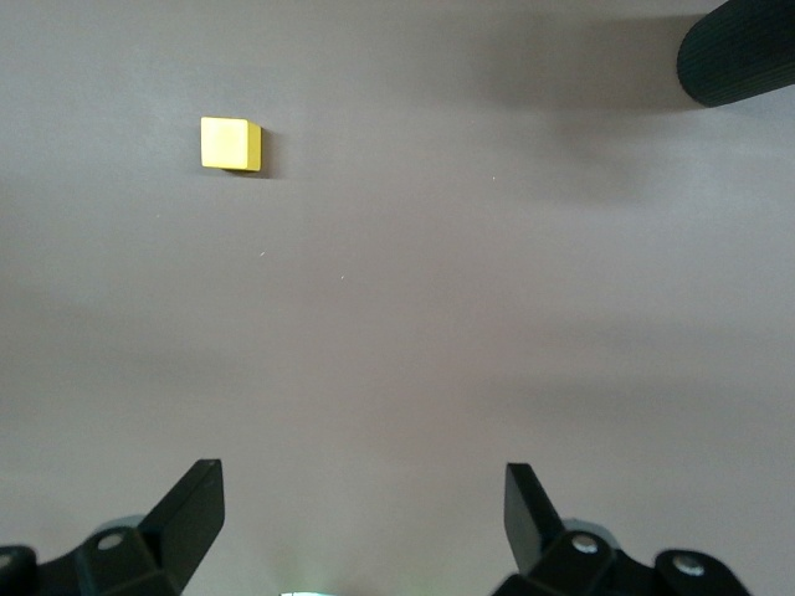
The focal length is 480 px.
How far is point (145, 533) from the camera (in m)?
0.11
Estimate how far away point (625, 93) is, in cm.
52.4
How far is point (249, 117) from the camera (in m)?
0.54
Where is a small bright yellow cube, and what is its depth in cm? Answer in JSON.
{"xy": [230, 139], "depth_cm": 50.0}
